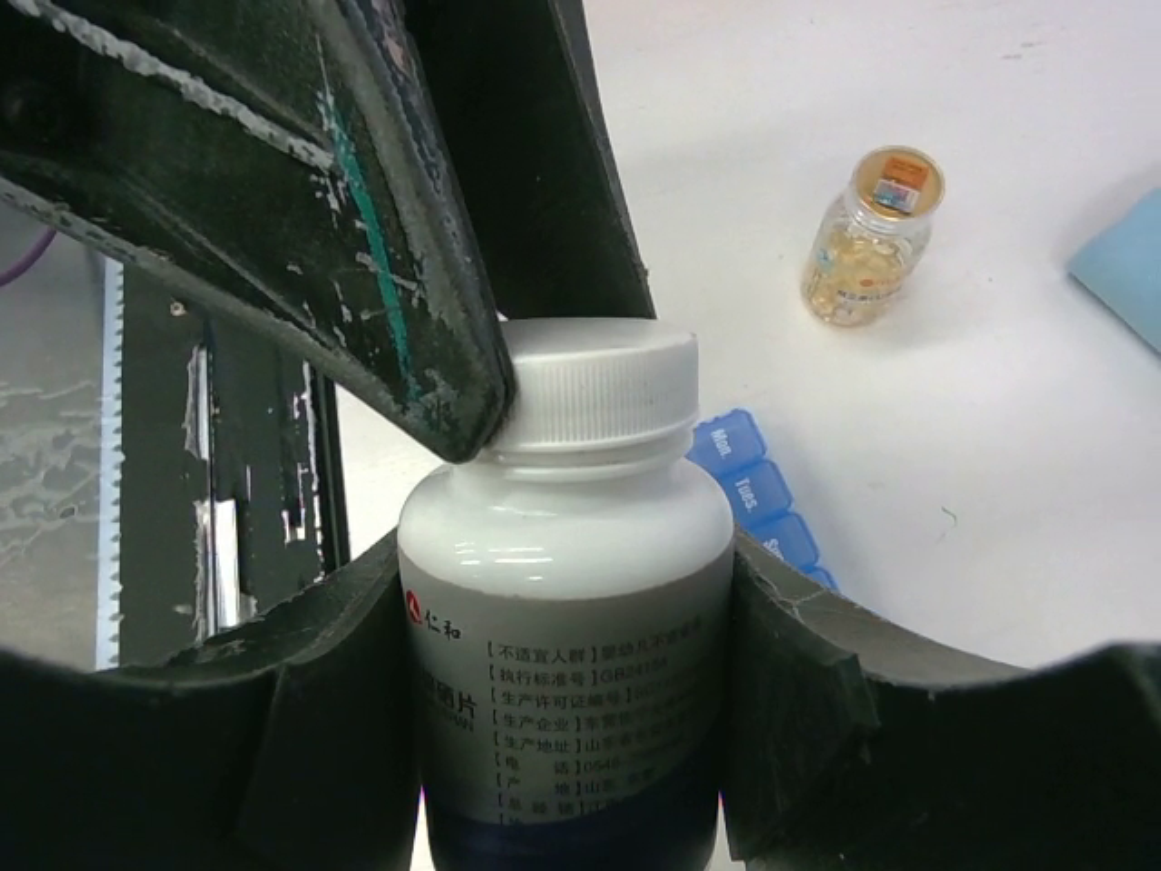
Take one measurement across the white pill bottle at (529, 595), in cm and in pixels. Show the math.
Real span: about 4.6 cm
Endpoints: (405, 595), (730, 595)
Apparent span = 730 - 405 = 325 px
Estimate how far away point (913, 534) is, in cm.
35.0
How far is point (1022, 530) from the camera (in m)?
0.345
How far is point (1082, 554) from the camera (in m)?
0.338
